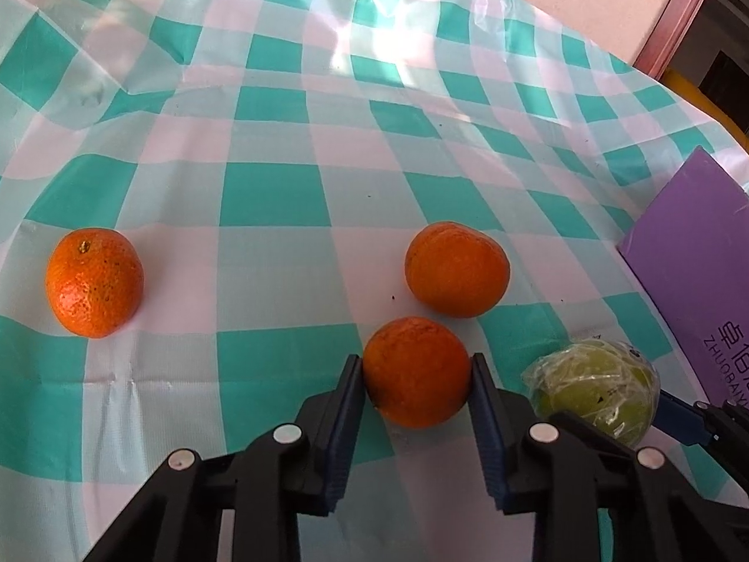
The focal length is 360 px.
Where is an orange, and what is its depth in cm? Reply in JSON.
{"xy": [417, 366], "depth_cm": 10.5}
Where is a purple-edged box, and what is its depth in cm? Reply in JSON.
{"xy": [725, 260], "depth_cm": 18.8}
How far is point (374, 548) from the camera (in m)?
0.091
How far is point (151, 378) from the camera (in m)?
0.098
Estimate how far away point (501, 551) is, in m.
0.101
